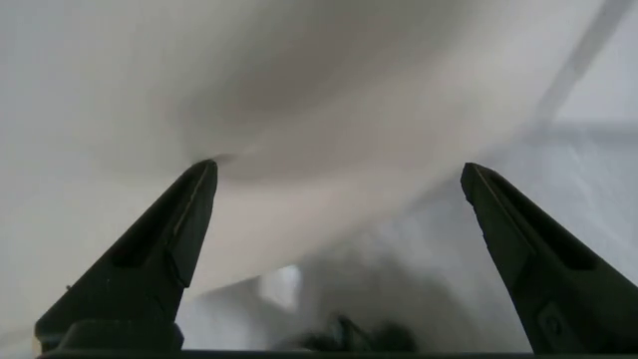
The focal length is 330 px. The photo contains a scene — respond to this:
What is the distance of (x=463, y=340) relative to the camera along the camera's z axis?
1.842ft

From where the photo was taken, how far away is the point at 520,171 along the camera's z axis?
0.54 metres

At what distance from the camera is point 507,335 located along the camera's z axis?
530mm
